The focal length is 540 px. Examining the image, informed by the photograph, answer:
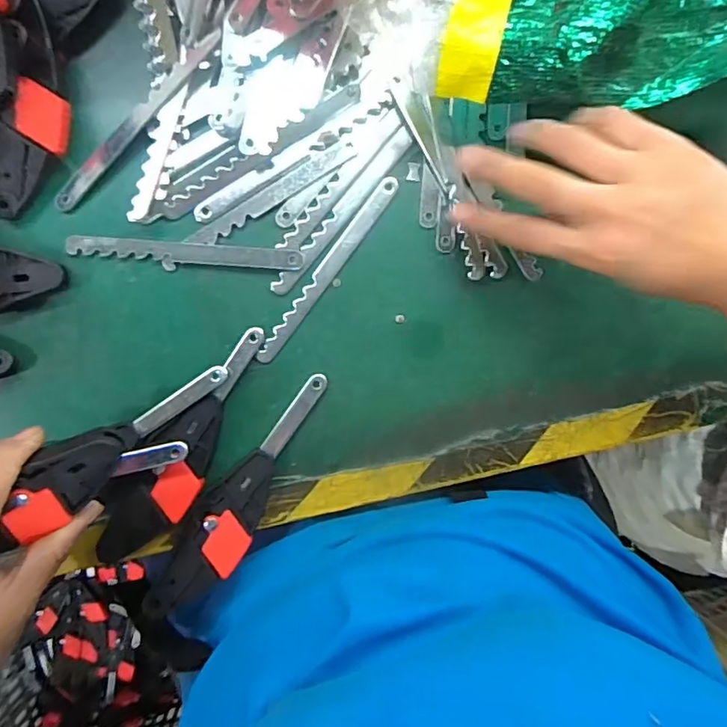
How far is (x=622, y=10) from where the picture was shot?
0.899 ft

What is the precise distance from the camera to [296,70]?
333mm

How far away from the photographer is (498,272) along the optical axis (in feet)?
1.200

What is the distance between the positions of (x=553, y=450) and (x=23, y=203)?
38.2cm

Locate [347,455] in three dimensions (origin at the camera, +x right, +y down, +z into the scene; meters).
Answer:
(-0.011, 0.063, 0.366)

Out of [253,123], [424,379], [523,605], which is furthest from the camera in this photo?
[424,379]

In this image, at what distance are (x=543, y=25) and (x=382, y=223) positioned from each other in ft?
0.461

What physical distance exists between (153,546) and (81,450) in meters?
0.123

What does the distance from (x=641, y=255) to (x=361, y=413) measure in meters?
0.192

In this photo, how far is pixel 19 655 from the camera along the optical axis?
2.923 feet

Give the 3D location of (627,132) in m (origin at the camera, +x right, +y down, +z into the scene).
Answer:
(0.139, -0.122, 0.283)

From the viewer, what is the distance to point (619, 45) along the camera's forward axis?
288mm

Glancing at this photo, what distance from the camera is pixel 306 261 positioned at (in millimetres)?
355

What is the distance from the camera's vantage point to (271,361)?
1.180 ft

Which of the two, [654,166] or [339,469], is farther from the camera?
[339,469]

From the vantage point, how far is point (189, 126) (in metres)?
0.342

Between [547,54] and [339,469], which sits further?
[339,469]

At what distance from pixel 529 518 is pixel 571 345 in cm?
12.4

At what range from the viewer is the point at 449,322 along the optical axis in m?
0.364

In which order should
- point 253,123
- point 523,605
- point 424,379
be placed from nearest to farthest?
point 523,605
point 253,123
point 424,379

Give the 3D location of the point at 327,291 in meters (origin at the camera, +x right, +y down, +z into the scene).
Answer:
(-0.024, -0.048, 0.360)

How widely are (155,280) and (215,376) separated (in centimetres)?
7.3

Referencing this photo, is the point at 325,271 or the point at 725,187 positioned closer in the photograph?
the point at 725,187
